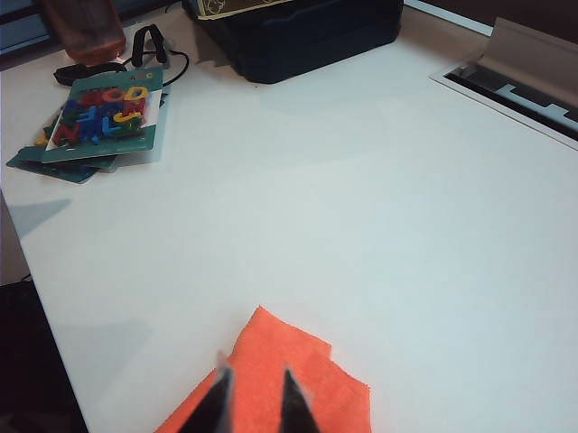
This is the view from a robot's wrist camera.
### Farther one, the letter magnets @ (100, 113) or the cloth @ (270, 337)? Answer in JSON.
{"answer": "letter magnets"}

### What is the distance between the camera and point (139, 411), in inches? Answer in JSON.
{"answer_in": 12.3}

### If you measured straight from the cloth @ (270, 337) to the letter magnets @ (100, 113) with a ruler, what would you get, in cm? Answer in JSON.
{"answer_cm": 37.7}

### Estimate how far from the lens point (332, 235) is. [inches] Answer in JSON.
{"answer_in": 16.2}

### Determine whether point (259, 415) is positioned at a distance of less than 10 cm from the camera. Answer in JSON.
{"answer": false}

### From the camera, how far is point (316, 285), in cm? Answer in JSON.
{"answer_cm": 37.4}

